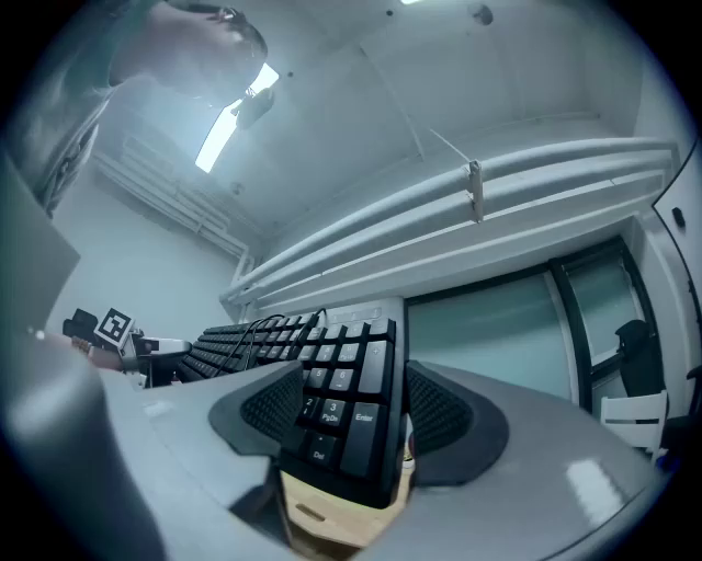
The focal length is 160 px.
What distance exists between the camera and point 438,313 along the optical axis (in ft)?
4.03

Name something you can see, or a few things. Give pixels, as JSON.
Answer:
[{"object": "keyboard", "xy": [350, 378]}]

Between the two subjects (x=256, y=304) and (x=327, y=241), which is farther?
(x=256, y=304)

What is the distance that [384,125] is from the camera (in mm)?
1278

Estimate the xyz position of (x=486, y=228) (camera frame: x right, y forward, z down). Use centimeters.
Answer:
(85.0, 85.9, -31.2)

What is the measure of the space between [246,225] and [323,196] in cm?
132.0

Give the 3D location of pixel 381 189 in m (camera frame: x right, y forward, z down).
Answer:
(0.302, 1.607, -0.933)

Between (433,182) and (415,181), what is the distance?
0.86 meters

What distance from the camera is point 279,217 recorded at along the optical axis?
2.29 meters

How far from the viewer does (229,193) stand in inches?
71.52

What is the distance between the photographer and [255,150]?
1.41 meters

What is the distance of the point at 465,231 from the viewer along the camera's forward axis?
3.013 ft

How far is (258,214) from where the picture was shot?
2193 millimetres

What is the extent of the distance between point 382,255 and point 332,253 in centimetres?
36.1

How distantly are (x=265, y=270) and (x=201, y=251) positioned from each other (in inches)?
59.68

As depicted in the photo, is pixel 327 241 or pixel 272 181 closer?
pixel 327 241

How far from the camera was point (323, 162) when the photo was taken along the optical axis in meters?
1.63

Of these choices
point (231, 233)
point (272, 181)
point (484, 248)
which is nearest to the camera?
point (484, 248)
